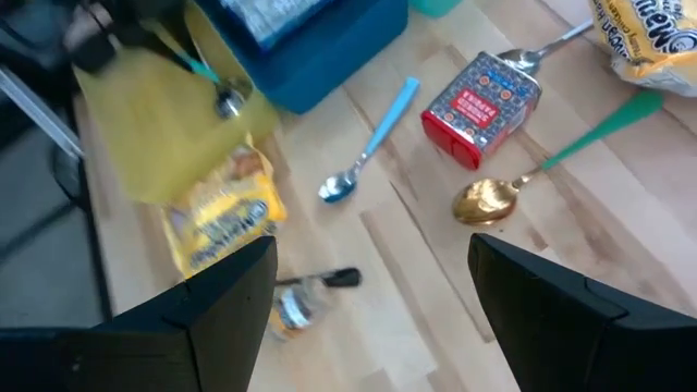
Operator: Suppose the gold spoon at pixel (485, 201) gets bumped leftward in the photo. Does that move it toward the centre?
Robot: yes
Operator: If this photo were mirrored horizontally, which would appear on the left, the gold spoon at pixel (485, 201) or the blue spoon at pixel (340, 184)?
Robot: the gold spoon
